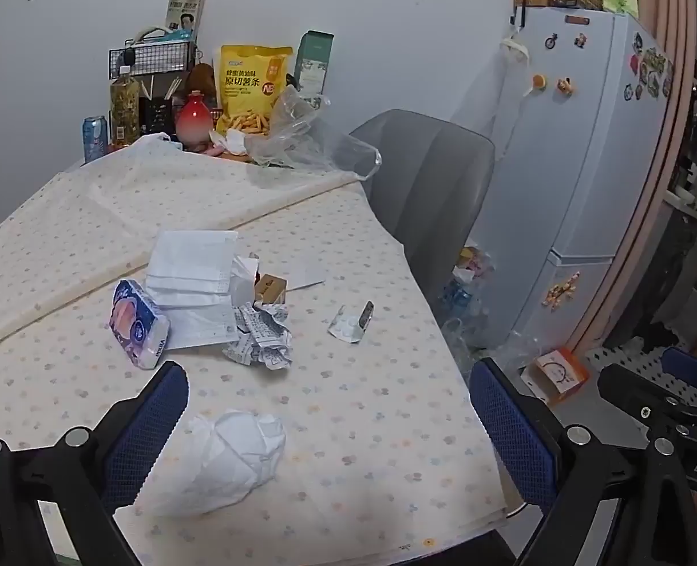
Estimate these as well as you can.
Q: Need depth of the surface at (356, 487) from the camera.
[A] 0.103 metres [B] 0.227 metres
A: B
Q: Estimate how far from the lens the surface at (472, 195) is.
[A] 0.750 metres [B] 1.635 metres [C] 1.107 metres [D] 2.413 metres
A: A
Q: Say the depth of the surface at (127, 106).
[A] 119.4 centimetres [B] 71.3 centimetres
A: B
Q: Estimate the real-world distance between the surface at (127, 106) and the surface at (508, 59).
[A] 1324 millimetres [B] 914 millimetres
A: A
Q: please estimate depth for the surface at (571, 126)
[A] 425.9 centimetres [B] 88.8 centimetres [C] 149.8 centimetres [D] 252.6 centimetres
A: B
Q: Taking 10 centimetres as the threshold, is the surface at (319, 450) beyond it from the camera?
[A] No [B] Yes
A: B
